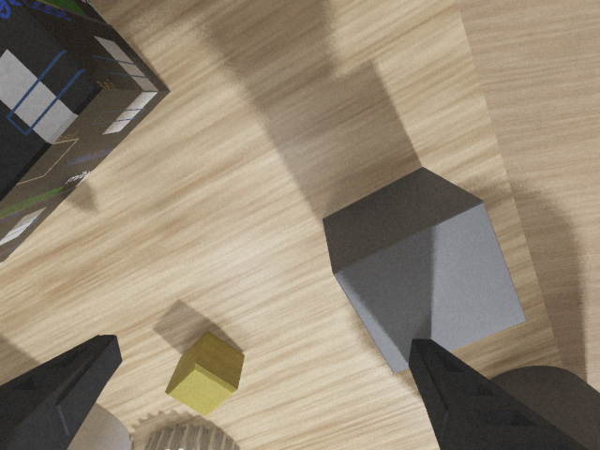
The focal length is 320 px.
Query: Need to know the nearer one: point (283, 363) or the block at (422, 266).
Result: The block at (422, 266).
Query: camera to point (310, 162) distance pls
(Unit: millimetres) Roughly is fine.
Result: 107 mm.
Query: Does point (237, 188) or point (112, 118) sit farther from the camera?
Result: Point (237, 188).
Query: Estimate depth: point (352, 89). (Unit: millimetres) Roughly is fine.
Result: 99 mm.
